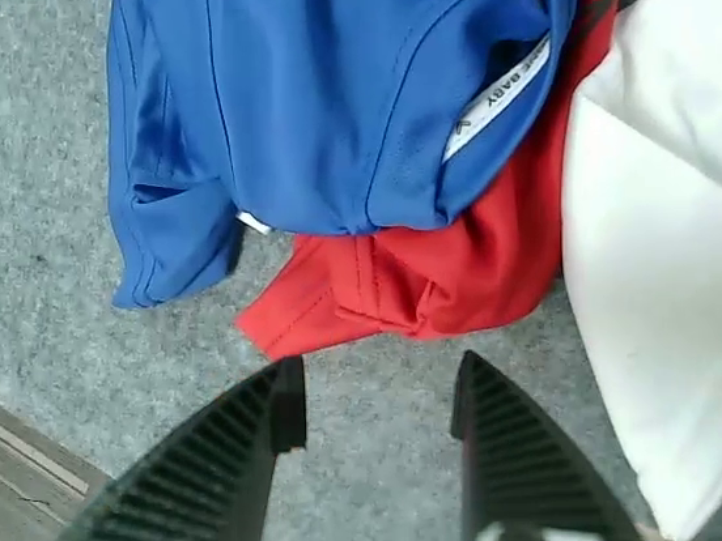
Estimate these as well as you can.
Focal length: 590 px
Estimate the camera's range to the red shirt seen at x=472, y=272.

Depth: 17.3 centimeters.

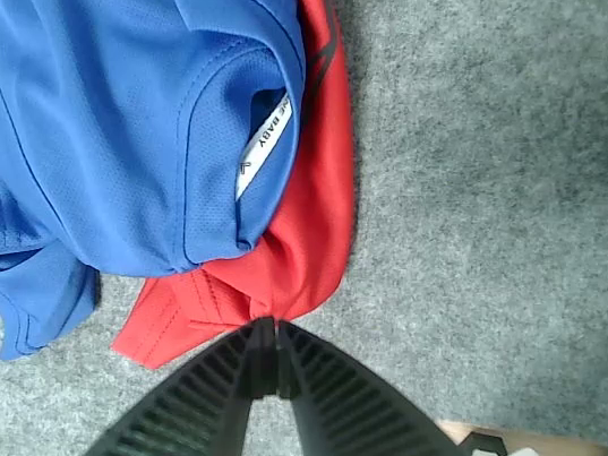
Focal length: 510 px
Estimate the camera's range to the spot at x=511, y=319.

Depth: 21.5 centimeters.

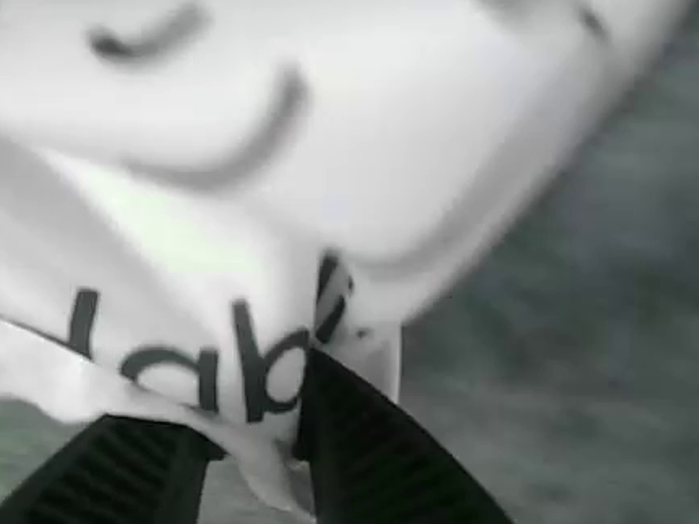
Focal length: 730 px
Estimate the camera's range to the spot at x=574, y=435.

Depth: 16.1 centimeters.

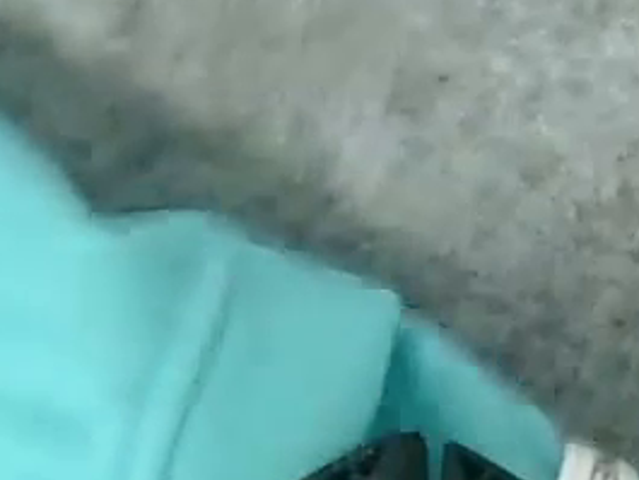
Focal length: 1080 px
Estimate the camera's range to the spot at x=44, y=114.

Depth: 14.3 centimeters.

